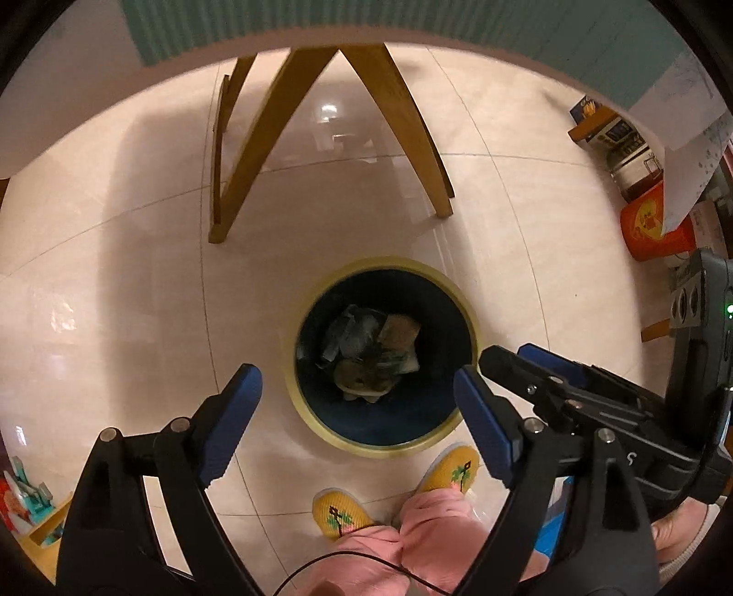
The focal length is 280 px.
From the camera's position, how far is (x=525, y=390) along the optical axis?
0.386ft

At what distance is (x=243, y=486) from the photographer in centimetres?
36.8

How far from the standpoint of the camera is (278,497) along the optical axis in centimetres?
37.4

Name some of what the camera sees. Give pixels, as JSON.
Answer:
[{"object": "yellow-rimmed waste bin", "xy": [472, 317]}]

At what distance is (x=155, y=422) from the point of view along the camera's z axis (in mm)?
372

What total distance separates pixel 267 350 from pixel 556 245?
0.639 m

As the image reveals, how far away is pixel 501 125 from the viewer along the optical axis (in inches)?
22.46

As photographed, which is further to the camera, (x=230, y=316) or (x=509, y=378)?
(x=230, y=316)

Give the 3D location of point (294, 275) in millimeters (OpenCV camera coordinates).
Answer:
(-107, -23, 451)

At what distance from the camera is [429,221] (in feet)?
1.622

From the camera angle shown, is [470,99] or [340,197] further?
[470,99]

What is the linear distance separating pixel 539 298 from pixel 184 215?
722mm

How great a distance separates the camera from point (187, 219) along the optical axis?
44.3 centimetres

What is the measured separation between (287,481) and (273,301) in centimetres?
30.9

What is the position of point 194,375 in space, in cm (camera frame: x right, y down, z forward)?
(-28.0, 14.6, 40.1)

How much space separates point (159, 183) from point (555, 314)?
88.7cm

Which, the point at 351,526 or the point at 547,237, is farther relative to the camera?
the point at 547,237

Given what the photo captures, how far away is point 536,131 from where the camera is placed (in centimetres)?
59.0
